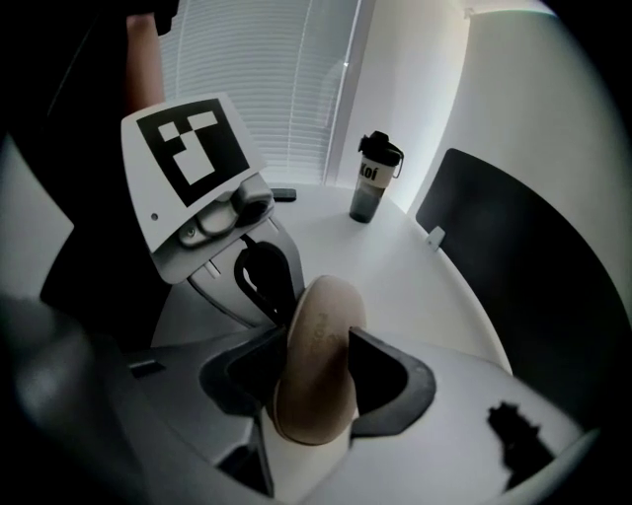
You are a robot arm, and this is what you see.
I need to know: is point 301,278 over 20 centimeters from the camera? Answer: No.
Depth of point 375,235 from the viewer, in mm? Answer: 368
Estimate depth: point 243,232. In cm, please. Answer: 12.2
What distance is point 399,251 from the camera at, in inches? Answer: 13.3
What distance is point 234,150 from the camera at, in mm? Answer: 91
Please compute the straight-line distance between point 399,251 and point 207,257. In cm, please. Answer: 37.2
